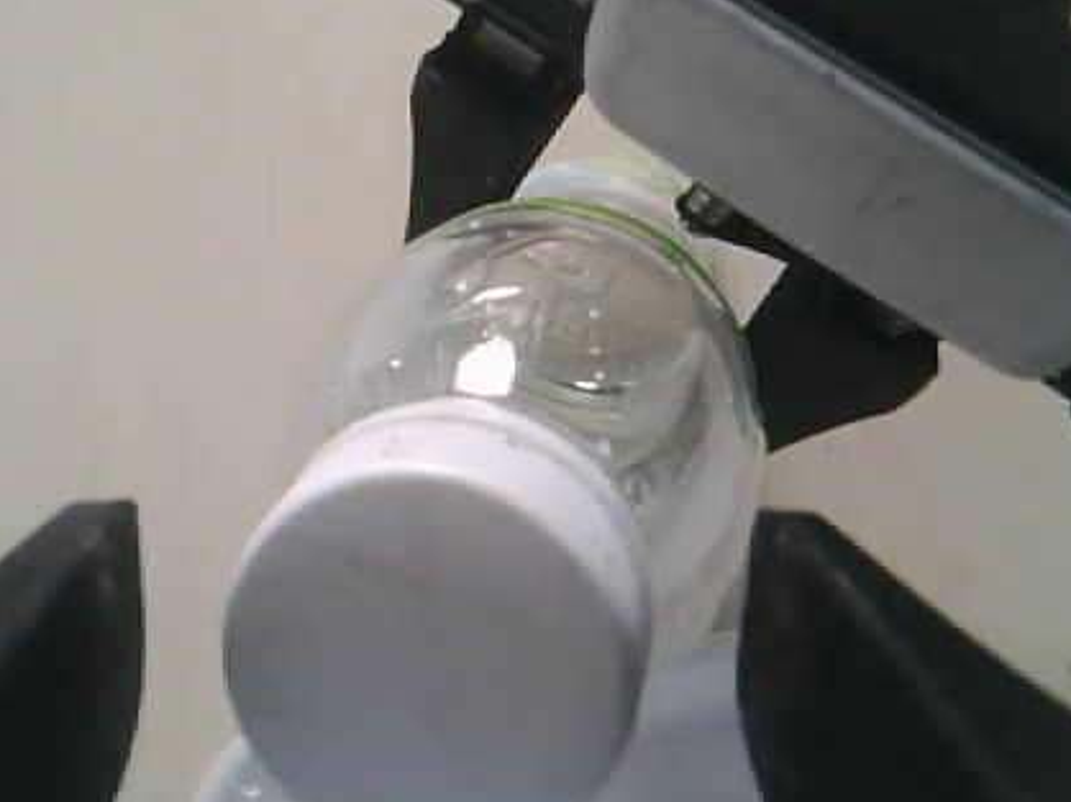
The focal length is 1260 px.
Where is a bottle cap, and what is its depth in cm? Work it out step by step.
Pixel: (436, 621)
Opposite edges: (241, 563), (640, 696)
Span in the image = √((640 − 241)² + (696 − 563)²) = 421 px
Actual span ≈ 3.8 cm
Depth = focal length × actual span / span in the image = 1260 × 3.8 / 421 = 11.4 cm
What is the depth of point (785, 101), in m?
0.143
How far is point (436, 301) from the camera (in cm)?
17.0
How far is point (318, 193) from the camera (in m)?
0.381
